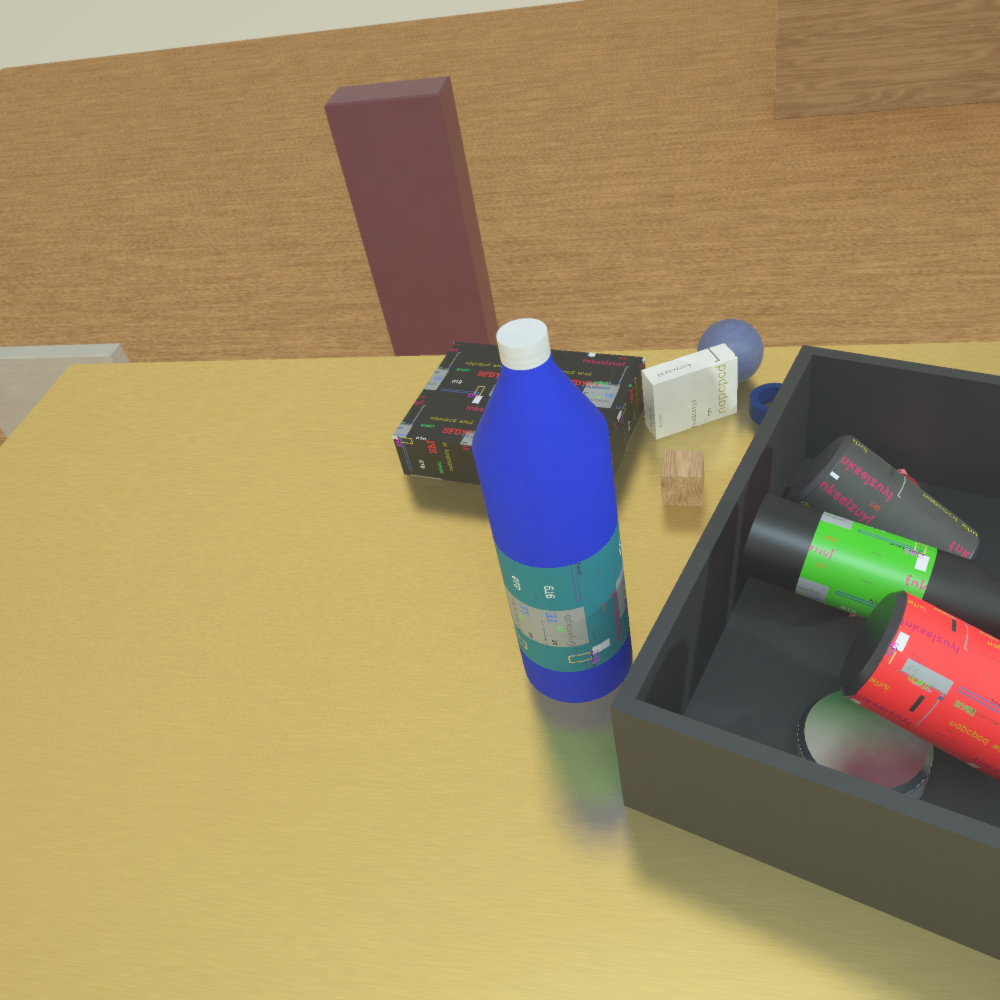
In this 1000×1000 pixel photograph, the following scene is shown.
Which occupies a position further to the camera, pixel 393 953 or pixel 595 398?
pixel 595 398

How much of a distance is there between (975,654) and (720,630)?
22.8 centimetres

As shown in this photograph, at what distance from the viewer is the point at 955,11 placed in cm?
306.2

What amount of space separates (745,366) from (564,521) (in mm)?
426

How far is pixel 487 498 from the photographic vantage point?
2.012 feet

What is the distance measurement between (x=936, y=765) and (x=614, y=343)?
2.009 m

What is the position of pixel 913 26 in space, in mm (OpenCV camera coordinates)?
(1363, -1561, 3115)

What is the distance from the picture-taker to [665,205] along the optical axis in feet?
10.091

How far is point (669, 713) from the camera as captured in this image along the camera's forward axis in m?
0.571

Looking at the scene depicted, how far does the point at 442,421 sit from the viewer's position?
3.048ft

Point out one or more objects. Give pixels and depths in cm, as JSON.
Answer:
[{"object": "bottle", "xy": [554, 520], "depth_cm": 59.5}]

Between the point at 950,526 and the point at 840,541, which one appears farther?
the point at 950,526

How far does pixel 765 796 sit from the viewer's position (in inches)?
22.08

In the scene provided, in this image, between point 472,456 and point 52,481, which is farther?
point 52,481

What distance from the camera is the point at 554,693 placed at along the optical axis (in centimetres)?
72.9

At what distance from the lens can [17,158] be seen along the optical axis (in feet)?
14.528

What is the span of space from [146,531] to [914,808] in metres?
0.752

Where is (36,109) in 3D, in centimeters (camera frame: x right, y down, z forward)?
(-242.1, -204.0, 493.6)
